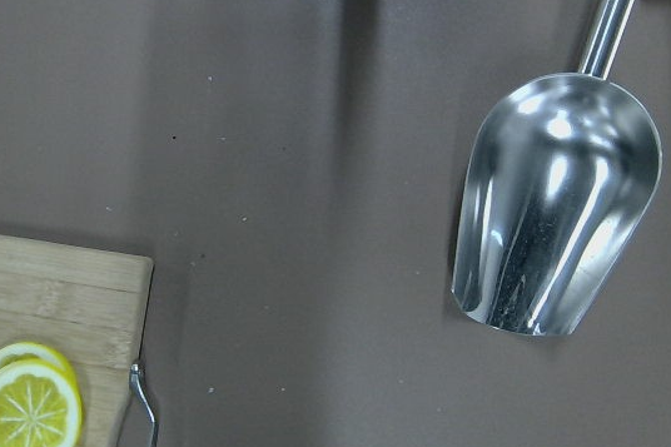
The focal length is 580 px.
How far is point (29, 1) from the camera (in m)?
0.378
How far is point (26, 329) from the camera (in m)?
0.339
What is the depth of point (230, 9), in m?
0.370
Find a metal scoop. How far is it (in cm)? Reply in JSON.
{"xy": [561, 180], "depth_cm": 31.9}
